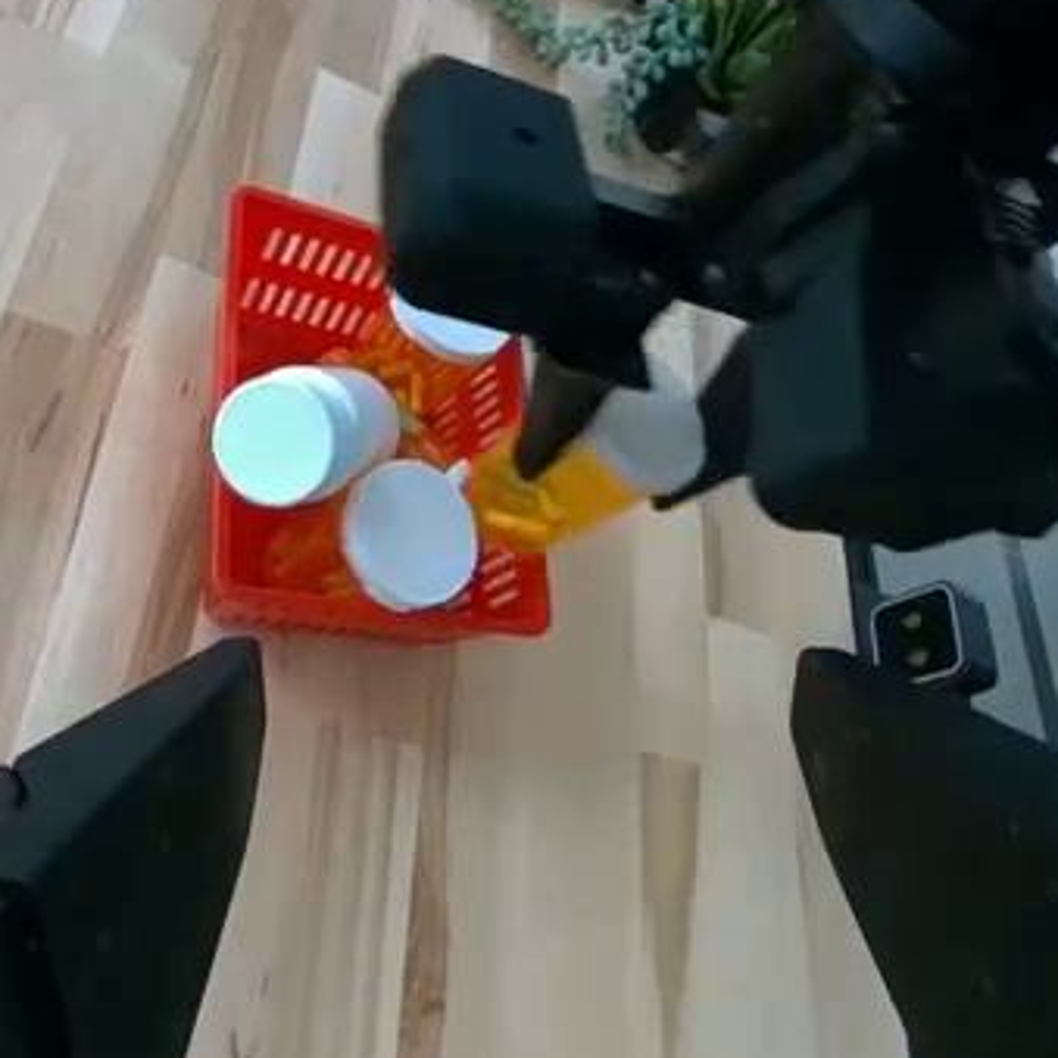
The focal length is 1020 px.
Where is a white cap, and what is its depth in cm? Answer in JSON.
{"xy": [407, 516], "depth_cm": 30.7}
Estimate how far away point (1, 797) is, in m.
0.069
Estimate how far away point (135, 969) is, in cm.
7.7
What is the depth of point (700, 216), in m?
0.222
